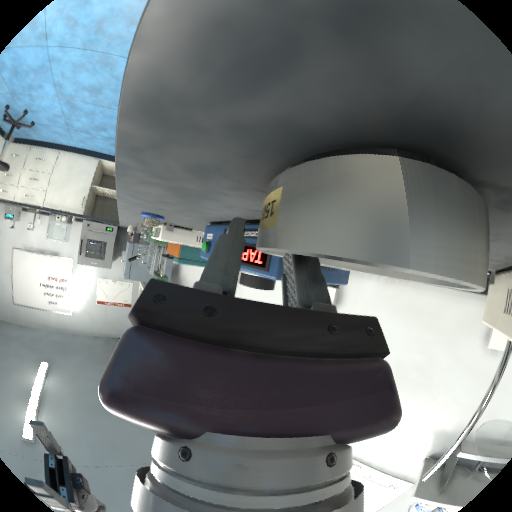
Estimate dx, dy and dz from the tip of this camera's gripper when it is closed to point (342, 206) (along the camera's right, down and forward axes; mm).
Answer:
(28, -7, -78)

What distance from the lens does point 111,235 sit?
6.674 ft

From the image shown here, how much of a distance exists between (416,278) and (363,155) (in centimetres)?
19.1

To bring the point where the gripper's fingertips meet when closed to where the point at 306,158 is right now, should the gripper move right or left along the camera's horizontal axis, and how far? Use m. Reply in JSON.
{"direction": "right", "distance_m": 0.022}

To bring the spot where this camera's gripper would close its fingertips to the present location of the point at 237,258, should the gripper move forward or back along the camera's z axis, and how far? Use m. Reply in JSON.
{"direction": "back", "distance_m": 0.050}

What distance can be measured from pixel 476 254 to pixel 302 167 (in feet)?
0.329

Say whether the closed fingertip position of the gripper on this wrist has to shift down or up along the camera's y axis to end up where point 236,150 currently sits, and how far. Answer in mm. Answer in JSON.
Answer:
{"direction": "up", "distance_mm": 52}

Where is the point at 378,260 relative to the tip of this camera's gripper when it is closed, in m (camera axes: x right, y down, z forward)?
(0.039, 0.015, -0.089)

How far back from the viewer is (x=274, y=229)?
108 mm

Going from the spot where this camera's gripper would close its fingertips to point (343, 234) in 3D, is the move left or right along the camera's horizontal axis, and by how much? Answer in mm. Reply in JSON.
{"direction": "right", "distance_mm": 28}

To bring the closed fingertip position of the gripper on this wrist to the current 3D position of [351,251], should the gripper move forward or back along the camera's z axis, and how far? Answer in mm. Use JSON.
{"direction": "back", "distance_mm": 82}

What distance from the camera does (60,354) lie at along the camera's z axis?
144.8 centimetres

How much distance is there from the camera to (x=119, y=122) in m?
0.076

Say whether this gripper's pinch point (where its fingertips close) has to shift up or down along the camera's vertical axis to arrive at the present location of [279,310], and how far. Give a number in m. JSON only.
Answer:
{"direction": "down", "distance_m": 0.032}

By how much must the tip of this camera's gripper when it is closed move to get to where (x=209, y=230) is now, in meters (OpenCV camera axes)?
(-0.114, -0.045, 0.287)

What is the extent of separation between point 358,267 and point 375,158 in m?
0.199

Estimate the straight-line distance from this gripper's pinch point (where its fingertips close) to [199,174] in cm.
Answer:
8.3

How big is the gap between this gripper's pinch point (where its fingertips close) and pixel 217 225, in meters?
0.283

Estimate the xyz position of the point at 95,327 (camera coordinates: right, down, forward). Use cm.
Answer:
(-260.2, 115.9, 229.0)

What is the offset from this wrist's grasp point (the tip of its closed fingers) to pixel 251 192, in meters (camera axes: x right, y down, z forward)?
(-0.012, -0.050, 0.037)
